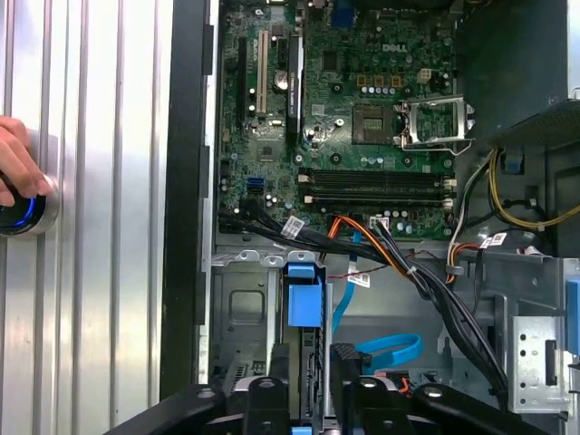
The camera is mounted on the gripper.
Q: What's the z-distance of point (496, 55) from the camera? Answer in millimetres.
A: The camera is 319 mm from point (496, 55).
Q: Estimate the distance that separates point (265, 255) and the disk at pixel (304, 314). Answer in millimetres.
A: They're about 45 mm apart.
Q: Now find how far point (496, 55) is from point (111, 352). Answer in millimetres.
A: I get 476 mm.
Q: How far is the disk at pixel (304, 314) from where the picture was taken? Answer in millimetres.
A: Estimated at 227 mm.
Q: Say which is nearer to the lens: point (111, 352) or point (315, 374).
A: Going with point (315, 374).
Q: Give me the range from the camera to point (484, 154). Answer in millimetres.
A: The depth is 385 mm.
